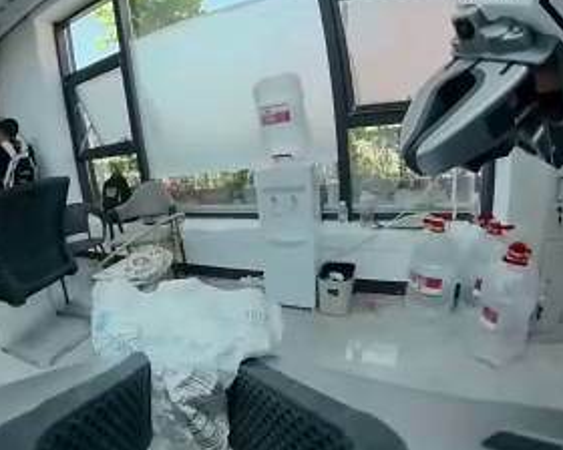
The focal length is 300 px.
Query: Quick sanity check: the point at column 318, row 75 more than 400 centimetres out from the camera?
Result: No.
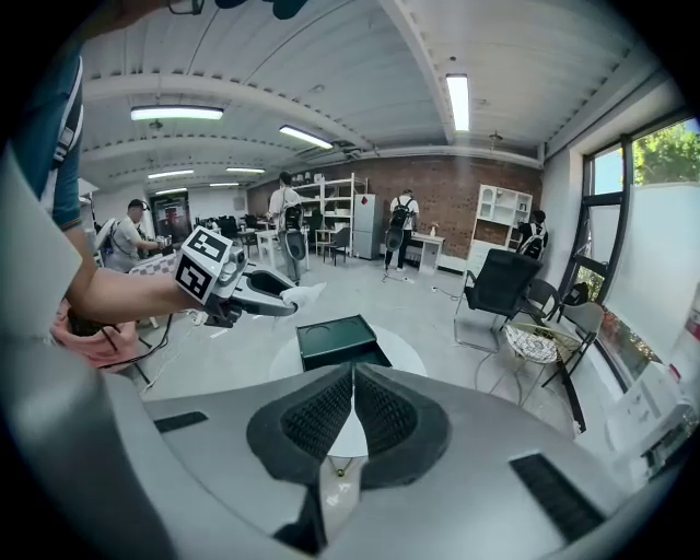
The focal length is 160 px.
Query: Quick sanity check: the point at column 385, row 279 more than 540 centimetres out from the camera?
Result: No.
